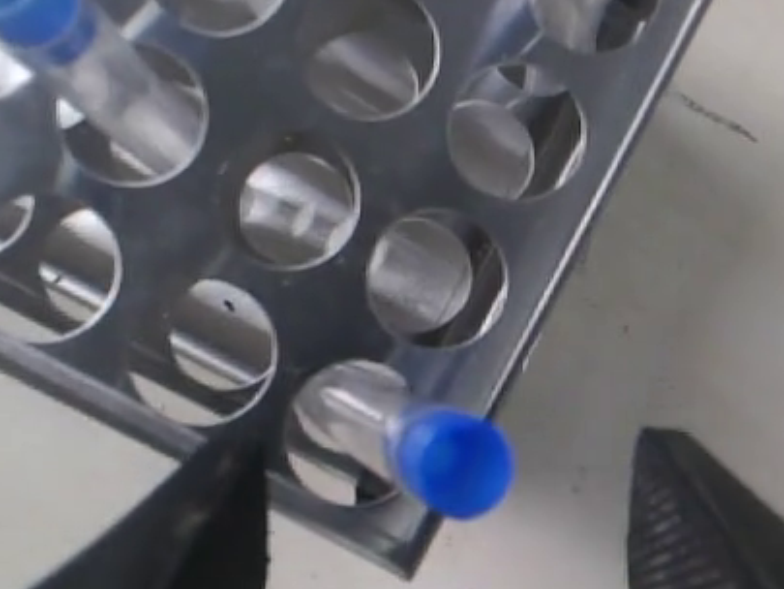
gripper-frame in-plane gripper move to the rack seen at x=572, y=204: 0.018 meters right, 0.026 meters up
the rack seen at x=572, y=204 approach-axis distance ahead of gripper: 0.038 meters
